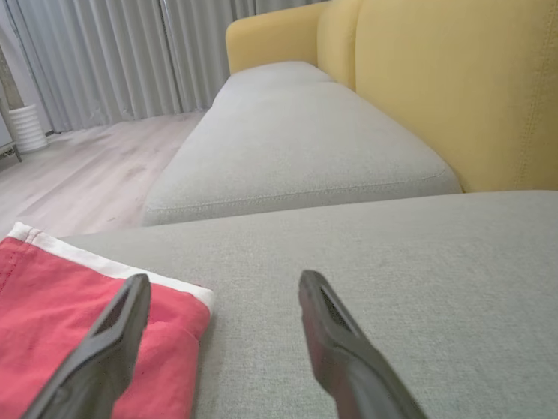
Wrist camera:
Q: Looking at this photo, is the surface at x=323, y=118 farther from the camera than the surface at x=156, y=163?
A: No
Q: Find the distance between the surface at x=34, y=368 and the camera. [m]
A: 0.180
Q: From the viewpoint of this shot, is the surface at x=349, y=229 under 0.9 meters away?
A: Yes
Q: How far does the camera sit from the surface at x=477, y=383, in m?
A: 0.215
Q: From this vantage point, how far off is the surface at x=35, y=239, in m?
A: 0.236
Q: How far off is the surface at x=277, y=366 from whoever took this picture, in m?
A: 0.229
